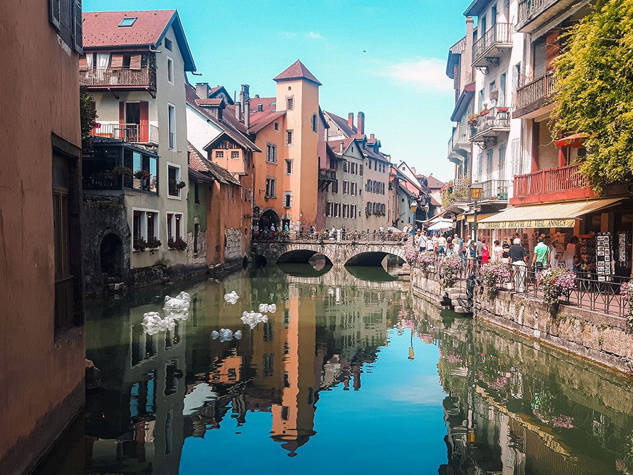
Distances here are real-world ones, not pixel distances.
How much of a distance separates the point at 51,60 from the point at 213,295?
2064 centimetres

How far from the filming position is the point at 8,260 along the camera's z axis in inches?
277

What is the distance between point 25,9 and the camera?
769cm

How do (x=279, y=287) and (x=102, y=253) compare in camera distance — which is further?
(x=279, y=287)

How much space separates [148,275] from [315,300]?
26.5 feet

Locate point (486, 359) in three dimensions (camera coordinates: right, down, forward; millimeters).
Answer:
(4400, 3163, 16156)

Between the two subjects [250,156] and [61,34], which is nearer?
[61,34]

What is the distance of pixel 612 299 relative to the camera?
14257 millimetres

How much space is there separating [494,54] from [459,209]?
8803mm

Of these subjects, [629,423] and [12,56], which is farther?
[629,423]

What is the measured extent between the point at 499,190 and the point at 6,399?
81.4ft

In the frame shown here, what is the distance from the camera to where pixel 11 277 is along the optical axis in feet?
23.3

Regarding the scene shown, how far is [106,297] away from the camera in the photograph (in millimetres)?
25923

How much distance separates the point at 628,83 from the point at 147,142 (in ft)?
77.9

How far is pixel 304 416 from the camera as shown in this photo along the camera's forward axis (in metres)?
11.3

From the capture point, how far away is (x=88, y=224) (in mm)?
25808

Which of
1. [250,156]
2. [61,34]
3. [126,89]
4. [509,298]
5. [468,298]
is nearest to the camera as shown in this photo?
[61,34]

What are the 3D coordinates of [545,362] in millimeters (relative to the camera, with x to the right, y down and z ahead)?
(5588, 3045, 15180)

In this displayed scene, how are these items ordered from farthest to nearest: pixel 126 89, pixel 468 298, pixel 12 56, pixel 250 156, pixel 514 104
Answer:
pixel 250 156 → pixel 126 89 → pixel 514 104 → pixel 468 298 → pixel 12 56

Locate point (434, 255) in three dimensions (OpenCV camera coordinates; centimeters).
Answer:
(566, 85, 3002)

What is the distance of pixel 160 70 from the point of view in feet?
110

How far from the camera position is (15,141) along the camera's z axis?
23.7 feet

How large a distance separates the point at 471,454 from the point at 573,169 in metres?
13.4
